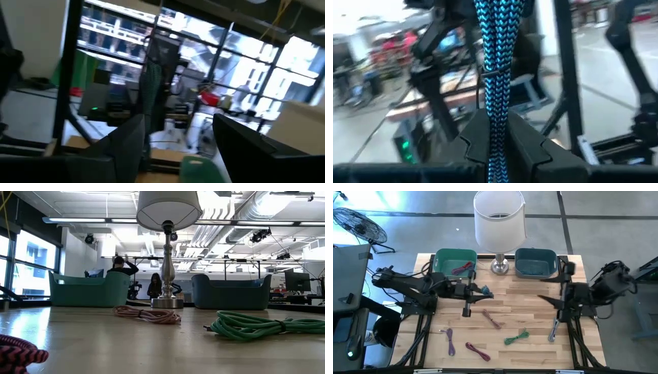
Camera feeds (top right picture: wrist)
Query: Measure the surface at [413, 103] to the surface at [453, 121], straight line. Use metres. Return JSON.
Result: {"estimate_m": 1.35}
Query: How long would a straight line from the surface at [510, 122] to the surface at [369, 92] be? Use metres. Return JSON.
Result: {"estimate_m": 6.29}
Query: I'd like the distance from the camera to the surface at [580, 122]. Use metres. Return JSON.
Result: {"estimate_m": 0.67}
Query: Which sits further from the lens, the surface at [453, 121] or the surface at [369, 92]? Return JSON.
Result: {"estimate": "surface at [369, 92]"}
